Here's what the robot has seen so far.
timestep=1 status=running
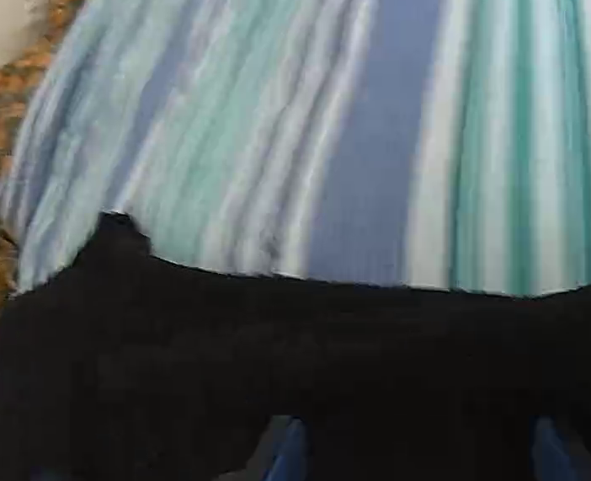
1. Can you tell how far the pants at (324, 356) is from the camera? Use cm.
Roughly 14.3 centimetres.
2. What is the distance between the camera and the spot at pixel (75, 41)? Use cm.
Roughly 81.7 centimetres.
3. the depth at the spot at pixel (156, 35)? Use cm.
Roughly 57.2 centimetres.
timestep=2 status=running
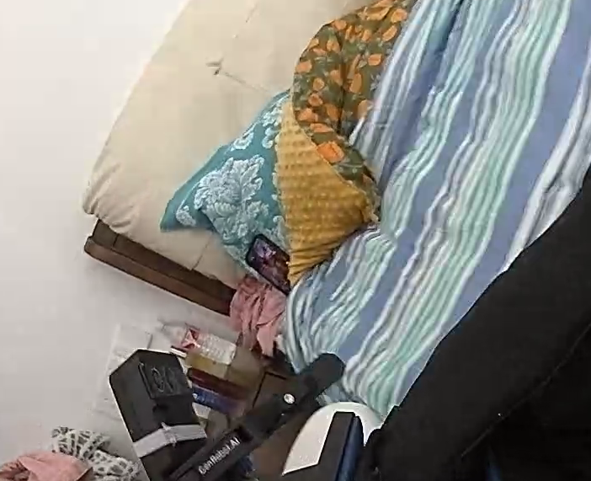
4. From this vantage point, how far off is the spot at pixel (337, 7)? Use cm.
Roughly 118.9 centimetres.
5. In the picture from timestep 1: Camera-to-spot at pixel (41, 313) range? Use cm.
Roughly 39.6 centimetres.
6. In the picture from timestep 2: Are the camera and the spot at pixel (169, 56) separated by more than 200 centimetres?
No.
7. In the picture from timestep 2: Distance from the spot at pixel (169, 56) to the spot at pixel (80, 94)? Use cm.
Roughly 24.4 centimetres.
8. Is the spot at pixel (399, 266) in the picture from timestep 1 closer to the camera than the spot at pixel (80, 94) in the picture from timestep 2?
Yes.
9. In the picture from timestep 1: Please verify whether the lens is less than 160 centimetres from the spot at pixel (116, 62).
Yes.
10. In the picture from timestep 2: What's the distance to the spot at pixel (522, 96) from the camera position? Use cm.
Roughly 55.1 centimetres.
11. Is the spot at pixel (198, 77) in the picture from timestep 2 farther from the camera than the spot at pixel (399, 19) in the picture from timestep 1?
Yes.
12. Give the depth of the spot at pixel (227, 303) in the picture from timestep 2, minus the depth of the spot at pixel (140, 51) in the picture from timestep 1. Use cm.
69.0 centimetres.
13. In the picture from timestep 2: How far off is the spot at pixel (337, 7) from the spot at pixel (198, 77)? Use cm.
Roughly 37.4 centimetres.
